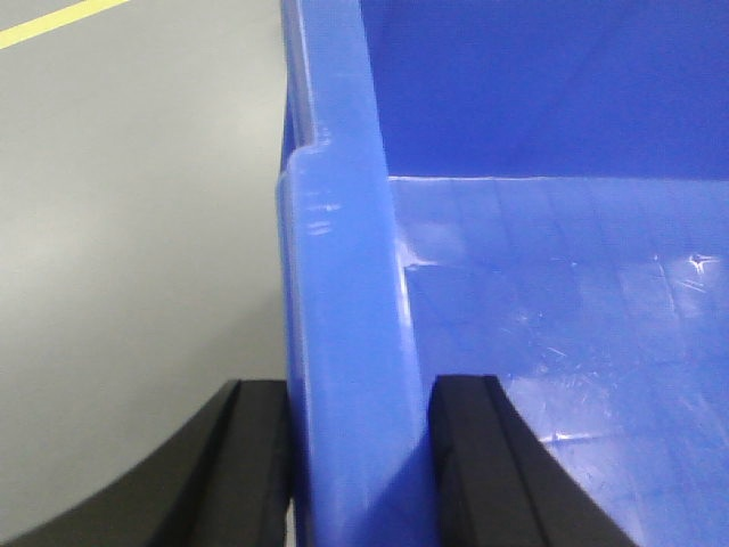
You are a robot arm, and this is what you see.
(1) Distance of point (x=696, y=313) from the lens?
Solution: Around 0.325 meters.
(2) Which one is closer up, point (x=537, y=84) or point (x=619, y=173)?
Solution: Point (x=537, y=84) is nearer the lens.
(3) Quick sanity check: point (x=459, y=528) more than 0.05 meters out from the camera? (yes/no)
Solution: yes
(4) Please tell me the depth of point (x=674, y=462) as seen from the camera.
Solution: Around 0.294 meters.
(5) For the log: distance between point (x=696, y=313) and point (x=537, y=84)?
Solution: Best guess: 0.176 meters.
